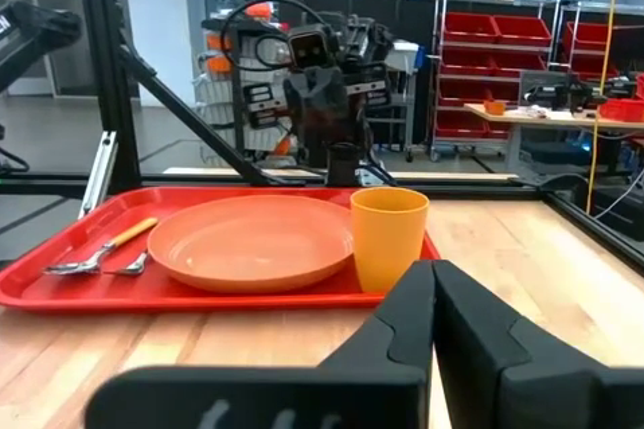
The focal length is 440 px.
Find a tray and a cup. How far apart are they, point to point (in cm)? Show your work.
Tray: pixel (35, 288), depth ≈ 42.5 cm
Cup: pixel (390, 233), depth ≈ 40.5 cm
Offset across the image ≈ 35.4 cm
Depth offset = 42.5 - 40.5 = 2.0 cm
Total distance = √(offset across the image² + depth offset²) = √(35.4² + 2.0²) = 35.5 cm
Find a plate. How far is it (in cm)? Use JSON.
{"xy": [252, 240], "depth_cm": 53.9}
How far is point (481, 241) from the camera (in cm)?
60.0
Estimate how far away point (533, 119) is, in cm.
245.4
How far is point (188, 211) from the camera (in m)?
0.549
